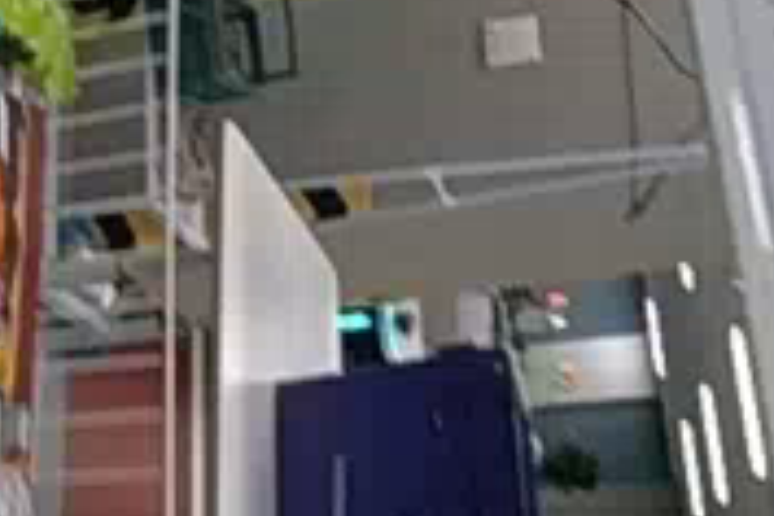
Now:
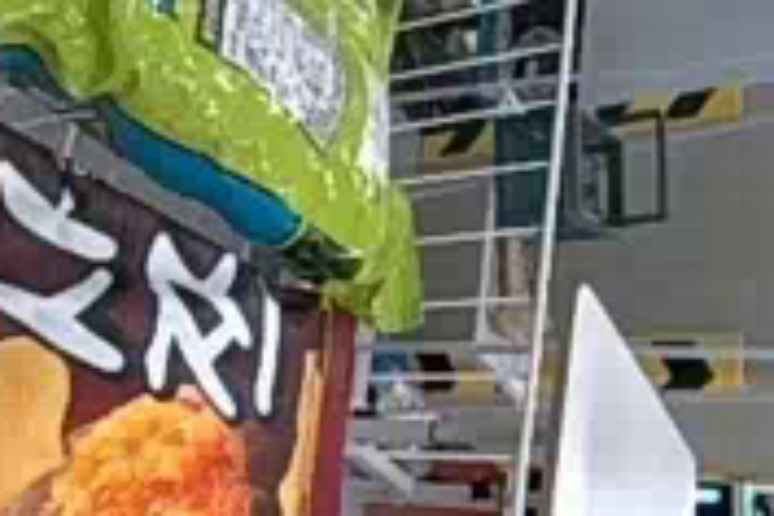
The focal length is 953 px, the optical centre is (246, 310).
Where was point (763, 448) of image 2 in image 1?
[390, 257]
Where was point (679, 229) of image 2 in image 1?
[308, 84]
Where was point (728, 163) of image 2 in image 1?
[345, 26]
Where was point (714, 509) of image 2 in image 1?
[365, 333]
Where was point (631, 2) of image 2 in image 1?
out of view
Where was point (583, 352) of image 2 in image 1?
[234, 178]
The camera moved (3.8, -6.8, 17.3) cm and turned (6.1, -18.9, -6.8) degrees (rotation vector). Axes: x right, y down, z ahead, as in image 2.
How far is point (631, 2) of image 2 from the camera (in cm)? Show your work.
In image 1: out of view, so can't triangulate
Estimated depth ≈ 235.5 cm
